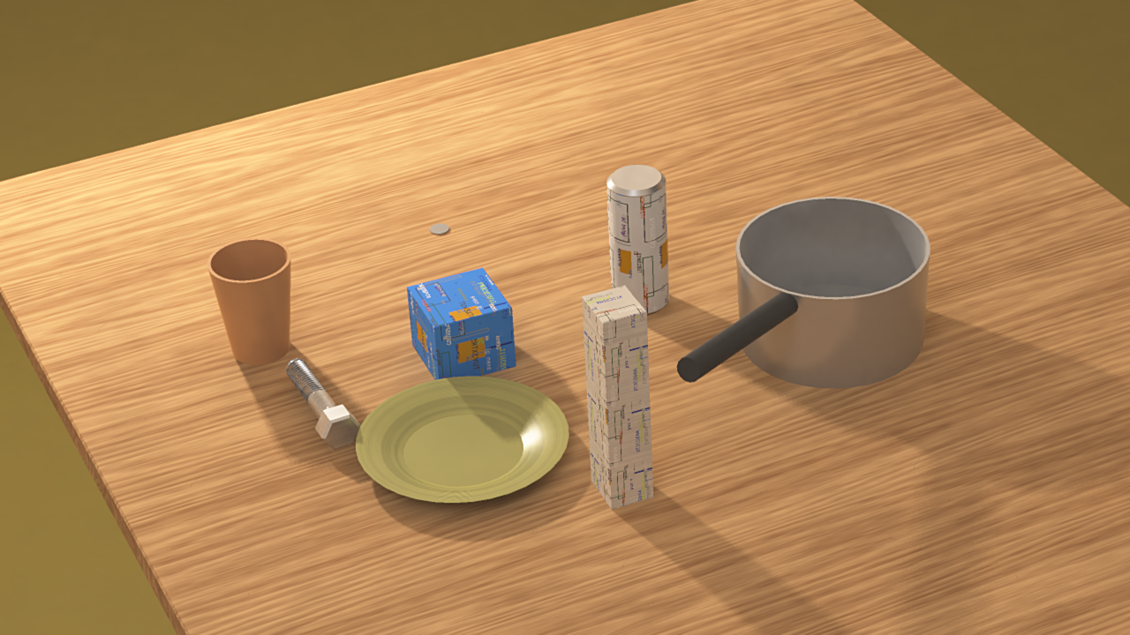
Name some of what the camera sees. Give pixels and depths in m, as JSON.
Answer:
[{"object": "plate", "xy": [462, 439], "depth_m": 2.171}, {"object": "can", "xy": [639, 234], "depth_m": 2.271}]

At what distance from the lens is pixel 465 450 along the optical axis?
215.8 cm

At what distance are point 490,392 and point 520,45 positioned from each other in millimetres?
2428

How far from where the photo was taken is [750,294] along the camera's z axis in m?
2.21

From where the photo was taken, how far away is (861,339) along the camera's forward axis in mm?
2186

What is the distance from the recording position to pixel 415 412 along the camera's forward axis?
219.7cm

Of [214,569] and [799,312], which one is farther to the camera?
[799,312]

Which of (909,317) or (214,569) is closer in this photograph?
(214,569)

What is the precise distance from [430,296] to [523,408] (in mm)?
141

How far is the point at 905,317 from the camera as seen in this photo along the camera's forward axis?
2.20 meters

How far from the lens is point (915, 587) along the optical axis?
6.514ft

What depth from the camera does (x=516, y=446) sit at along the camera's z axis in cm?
215.9

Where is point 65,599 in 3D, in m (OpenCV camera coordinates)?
(-0.654, 0.370, 3.325)

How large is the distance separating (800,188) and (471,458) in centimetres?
53.1

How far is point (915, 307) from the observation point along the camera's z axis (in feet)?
7.24

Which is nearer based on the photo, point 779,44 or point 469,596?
point 469,596

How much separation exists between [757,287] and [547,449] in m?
0.23

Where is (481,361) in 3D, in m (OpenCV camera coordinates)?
(-0.074, 0.039, 2.247)
